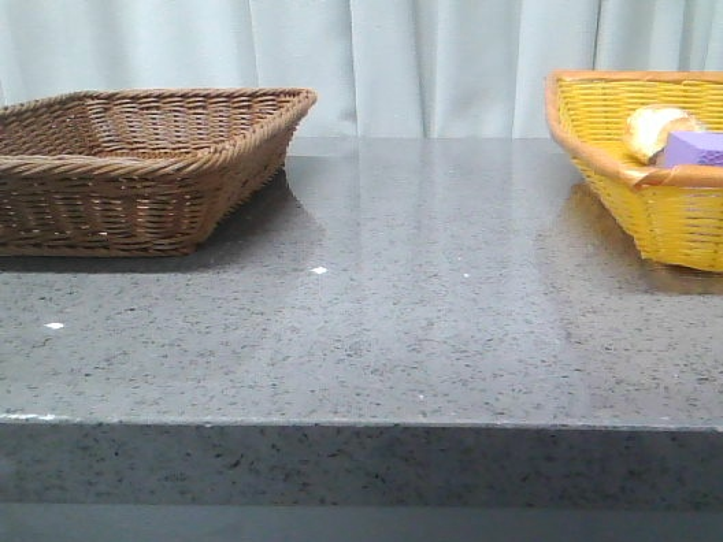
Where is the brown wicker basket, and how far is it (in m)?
(238, 138), 0.669 m
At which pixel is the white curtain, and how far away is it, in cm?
(373, 69), 79.8 cm
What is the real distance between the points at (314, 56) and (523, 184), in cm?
29.6
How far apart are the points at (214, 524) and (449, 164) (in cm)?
63.7
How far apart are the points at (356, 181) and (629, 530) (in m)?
0.660
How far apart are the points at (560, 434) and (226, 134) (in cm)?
54.1
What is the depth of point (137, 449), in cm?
25.7
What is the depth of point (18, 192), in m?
0.369
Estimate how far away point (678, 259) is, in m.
0.371
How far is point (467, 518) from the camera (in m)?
0.291
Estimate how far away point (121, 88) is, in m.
0.827
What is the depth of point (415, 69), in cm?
80.4
